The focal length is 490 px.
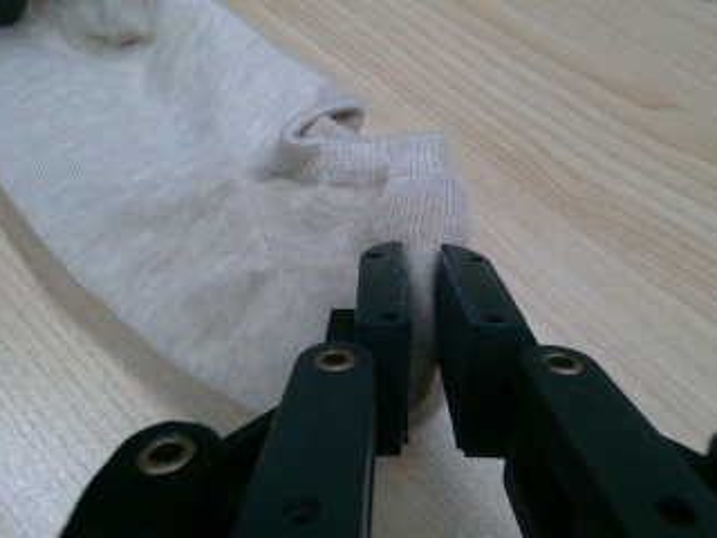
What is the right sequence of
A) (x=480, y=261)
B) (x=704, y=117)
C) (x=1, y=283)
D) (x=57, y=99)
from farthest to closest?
(x=704, y=117) → (x=57, y=99) → (x=1, y=283) → (x=480, y=261)

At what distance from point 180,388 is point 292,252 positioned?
0.125 feet

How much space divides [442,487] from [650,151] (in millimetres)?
138

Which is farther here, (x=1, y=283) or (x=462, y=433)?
(x=1, y=283)

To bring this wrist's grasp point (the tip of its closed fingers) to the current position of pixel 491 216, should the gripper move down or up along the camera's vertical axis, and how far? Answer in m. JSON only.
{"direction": "up", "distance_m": 0.022}

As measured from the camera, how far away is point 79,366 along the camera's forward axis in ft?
0.376

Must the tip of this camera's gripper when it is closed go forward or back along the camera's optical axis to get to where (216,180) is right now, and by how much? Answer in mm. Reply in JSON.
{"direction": "forward", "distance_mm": 18}

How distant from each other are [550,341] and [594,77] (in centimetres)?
12.0

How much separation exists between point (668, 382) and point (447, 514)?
69mm

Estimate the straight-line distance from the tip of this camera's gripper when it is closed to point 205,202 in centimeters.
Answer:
5.9

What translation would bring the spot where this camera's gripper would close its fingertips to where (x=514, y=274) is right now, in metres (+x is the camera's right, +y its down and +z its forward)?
(0.030, -0.005, 0.025)

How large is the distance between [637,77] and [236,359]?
0.618 feet

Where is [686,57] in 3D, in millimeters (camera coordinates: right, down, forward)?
(140, -90, 200)

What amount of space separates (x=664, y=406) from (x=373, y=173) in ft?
0.311

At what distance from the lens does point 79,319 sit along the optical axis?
120 millimetres

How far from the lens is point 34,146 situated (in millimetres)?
134

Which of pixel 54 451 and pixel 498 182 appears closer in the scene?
pixel 54 451

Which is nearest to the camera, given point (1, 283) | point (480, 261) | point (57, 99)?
point (480, 261)

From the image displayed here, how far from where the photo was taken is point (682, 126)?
0.577 feet

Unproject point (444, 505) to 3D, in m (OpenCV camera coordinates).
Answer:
(0.019, 0.052, 0.105)

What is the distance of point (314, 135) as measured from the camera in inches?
5.21

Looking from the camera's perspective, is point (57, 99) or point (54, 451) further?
point (57, 99)

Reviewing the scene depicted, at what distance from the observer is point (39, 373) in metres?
0.113

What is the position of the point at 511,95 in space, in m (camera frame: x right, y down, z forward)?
(0.057, -0.064, 0.176)

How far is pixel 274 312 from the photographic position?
10.5cm

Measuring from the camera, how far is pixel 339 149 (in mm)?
126

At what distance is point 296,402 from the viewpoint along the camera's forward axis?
0.061m
